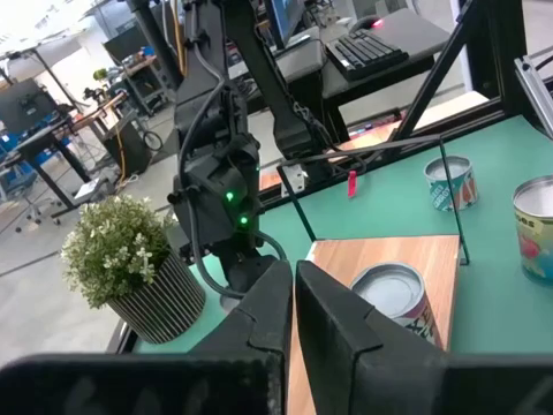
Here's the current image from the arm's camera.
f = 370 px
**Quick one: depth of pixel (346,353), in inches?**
2.4

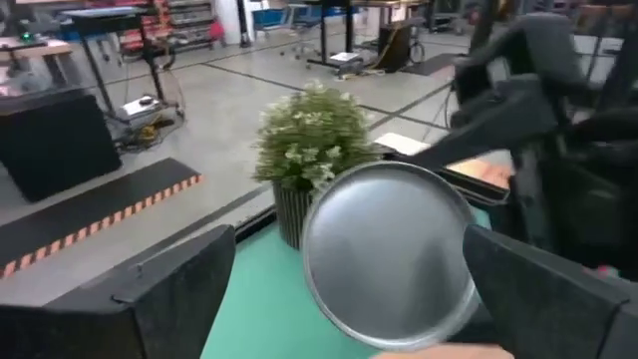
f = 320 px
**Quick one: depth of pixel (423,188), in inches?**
5.1

